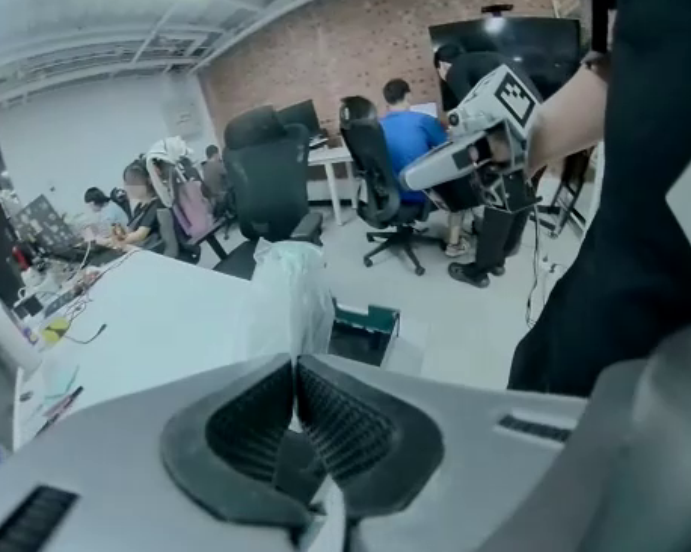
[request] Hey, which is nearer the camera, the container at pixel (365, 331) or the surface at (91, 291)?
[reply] The container at pixel (365, 331).
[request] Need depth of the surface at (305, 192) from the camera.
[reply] 105.1 cm.
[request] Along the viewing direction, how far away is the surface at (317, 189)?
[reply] 286.0 cm.
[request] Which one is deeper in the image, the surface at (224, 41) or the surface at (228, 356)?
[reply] The surface at (224, 41).
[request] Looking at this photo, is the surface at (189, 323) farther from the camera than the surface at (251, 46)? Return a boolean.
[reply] False
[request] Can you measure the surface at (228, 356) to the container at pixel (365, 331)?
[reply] 20.5 cm.
